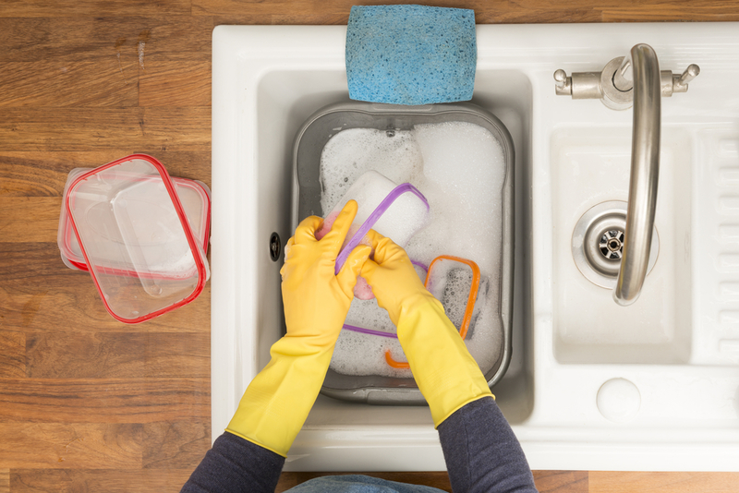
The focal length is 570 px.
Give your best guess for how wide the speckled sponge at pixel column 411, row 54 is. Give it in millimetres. I'd say 134 millimetres.
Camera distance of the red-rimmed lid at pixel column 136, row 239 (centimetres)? That's 63.1 centimetres.
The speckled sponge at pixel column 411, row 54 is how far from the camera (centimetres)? I'd say 57.6 centimetres.
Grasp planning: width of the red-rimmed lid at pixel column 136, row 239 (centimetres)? About 12.2 centimetres.
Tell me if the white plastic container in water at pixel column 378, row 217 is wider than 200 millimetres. No.
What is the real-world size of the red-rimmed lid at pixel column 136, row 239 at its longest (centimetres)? I'd put the red-rimmed lid at pixel column 136, row 239 at 17.5 centimetres.
